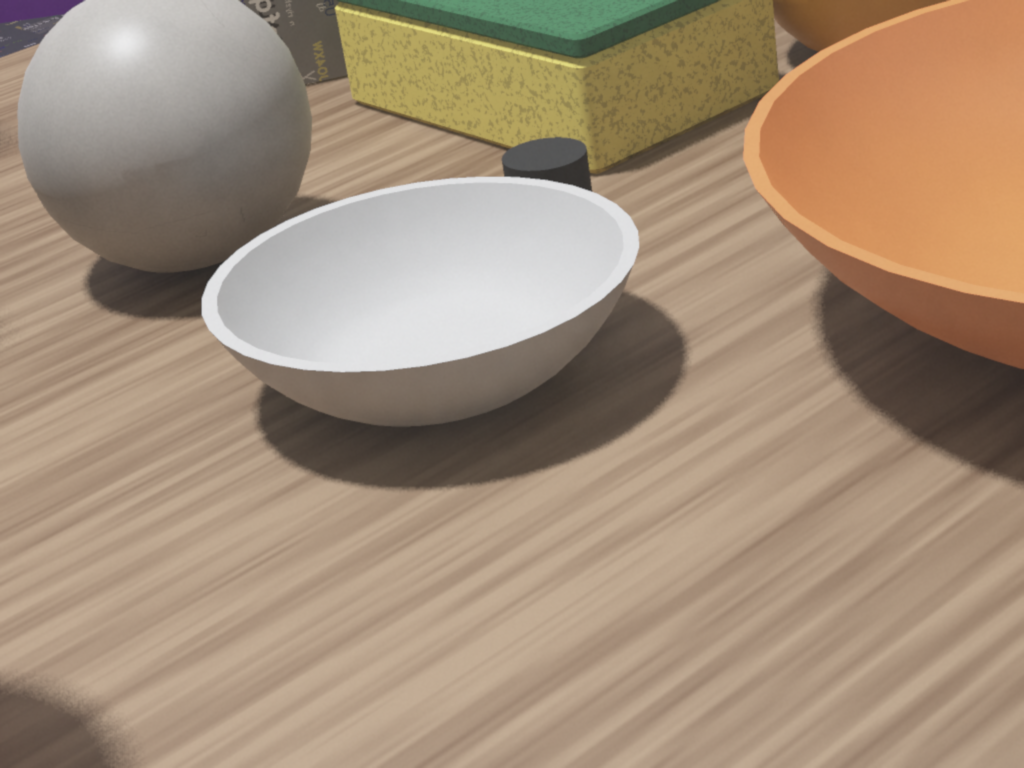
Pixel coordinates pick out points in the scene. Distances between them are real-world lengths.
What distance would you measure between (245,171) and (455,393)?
0.328 feet

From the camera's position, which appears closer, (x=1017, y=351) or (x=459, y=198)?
(x=1017, y=351)

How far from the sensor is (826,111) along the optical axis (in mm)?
403

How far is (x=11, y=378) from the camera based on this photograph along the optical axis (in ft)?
1.36

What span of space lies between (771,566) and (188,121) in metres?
0.17

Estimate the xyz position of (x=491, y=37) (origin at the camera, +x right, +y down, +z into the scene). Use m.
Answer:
(-0.005, -0.086, 0.476)

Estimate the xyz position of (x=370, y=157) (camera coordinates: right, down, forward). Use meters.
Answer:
(-0.037, -0.059, 0.501)

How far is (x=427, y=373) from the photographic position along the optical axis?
33.9 centimetres

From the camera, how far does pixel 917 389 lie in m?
0.35

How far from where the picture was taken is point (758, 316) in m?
0.39

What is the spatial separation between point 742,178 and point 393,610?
178mm

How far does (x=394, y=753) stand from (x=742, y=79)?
0.841 feet

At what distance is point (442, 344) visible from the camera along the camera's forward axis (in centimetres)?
39.0

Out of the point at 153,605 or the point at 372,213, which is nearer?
the point at 153,605

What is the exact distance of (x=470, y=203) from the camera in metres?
0.41

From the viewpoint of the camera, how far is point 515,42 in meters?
0.47

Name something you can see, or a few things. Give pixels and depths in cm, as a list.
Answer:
- ball [164, 129]: 41.0 cm

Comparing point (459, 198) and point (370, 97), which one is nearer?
point (459, 198)
